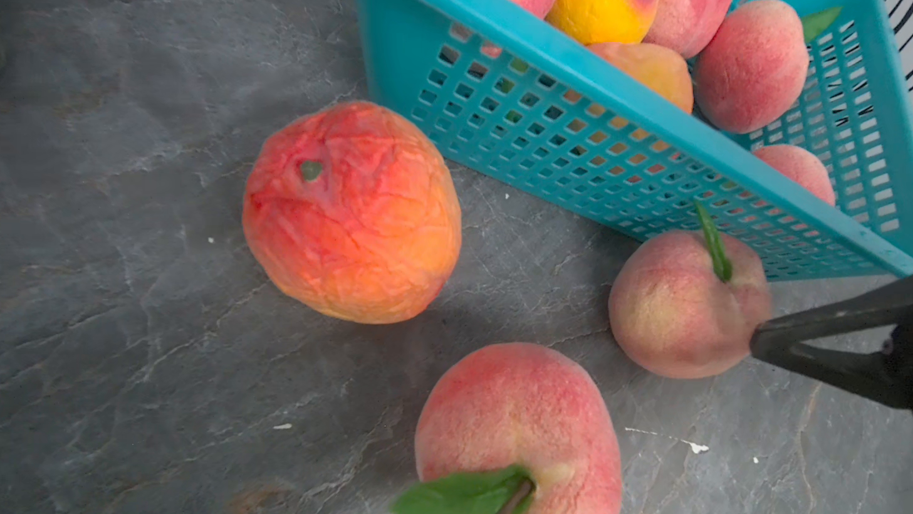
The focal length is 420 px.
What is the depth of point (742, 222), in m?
0.207
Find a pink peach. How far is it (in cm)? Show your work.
Location: (750, 72)
Opposite edges: (712, 39), (798, 96)
Apparent size = √((798 - 712)² + (96 - 39)²) = 103 px
Physical size ≈ 7.4 cm
Depth = focal length × physical size / apparent size = 420 × 7.4 / 103 = 30.2 cm
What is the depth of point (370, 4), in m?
0.133
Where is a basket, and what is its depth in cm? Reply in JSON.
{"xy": [520, 103], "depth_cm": 15.8}
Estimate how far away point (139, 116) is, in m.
0.159
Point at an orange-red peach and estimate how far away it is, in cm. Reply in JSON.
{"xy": [516, 407], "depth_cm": 13.3}
